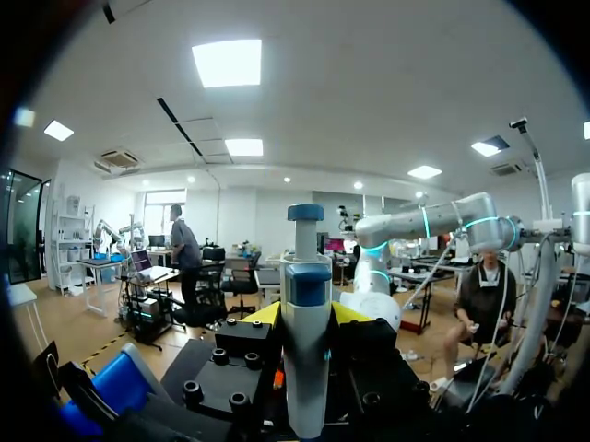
Estimate the extra distance from the camera to the spot at pixel (241, 96) compared with the spot at pixel (422, 215). In metres, please. -> 1.12
Let me know the depth of the spot at pixel (170, 140). In metres, please. -> 2.26
What's the depth to the spot at pixel (359, 75), in metres? -> 1.36
Is the spot at pixel (218, 152) nearer than 1.7 m to the camera or not? (Y/N) -> N
Between the spot at pixel (170, 140) and the spot at pixel (241, 96), what's the distance, in metres? -> 1.53
Hey, which is nearer the camera, the spot at pixel (404, 271) or the spot at pixel (343, 197)? -> spot at pixel (404, 271)
